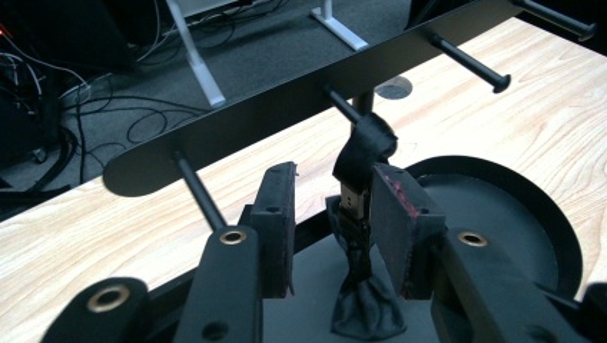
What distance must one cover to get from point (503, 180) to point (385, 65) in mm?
217

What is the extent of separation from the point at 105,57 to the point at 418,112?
144.0cm

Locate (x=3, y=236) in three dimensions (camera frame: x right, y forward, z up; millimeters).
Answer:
(-318, 327, -69)

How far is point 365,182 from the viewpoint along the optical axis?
98 millimetres

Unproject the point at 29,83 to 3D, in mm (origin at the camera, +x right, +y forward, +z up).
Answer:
(-1190, 1338, 384)

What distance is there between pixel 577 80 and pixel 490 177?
0.695 ft

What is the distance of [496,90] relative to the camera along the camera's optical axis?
13.5 cm

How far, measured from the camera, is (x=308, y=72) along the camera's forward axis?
12.3 centimetres

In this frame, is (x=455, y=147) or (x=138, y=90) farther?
(x=138, y=90)

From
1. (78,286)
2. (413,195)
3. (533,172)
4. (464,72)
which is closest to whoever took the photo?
(413,195)

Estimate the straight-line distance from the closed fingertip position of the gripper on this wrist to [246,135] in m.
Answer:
0.042

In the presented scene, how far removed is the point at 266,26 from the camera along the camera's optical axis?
66.47 inches

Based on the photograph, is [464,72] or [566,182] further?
[464,72]

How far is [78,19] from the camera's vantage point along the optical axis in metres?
1.212

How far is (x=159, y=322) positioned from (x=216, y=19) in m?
2.005

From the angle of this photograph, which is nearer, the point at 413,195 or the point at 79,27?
the point at 413,195

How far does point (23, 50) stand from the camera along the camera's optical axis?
4.436 ft

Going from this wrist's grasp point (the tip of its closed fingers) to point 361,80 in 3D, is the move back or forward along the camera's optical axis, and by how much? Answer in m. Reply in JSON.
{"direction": "forward", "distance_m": 0.028}

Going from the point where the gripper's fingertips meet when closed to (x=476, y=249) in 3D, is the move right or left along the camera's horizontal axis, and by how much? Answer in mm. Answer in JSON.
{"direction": "right", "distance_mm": 26}

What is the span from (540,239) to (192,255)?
0.314 metres

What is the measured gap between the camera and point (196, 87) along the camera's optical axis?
1.450 metres

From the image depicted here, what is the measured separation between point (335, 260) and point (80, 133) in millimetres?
1478

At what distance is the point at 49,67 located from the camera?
141.8 centimetres

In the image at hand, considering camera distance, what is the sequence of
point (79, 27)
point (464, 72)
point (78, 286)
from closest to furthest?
point (78, 286)
point (464, 72)
point (79, 27)

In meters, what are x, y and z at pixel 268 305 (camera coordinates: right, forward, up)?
(-0.030, 0.259, -0.112)

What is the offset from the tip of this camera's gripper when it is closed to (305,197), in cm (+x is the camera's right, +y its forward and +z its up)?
(-0.8, 20.7, -1.9)

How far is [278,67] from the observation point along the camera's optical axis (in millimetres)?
1466
